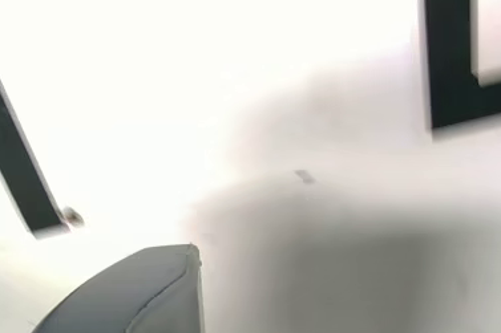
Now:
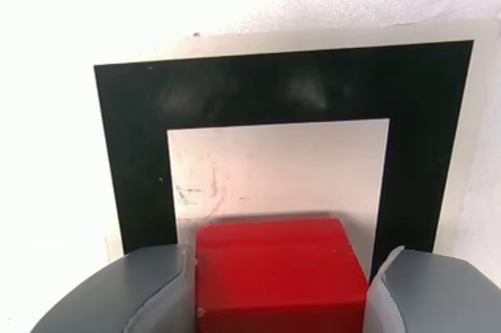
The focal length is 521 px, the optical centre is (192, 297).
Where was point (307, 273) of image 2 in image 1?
out of view
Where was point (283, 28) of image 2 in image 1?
out of view
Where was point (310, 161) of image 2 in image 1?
out of view
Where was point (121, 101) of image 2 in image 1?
out of view
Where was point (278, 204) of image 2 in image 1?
out of view
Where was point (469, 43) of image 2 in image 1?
out of view
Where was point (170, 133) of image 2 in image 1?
out of view
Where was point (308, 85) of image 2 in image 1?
out of view
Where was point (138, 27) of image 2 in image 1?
out of view
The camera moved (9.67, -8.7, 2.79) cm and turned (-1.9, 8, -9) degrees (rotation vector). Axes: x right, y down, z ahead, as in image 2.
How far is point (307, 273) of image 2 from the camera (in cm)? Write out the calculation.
Same point in image 1: out of view, so can't triangulate
Depth ≈ 12.4 cm
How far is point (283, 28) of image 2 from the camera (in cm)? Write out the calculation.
Same point in image 1: out of view, so can't triangulate
Depth ≈ 13.1 cm
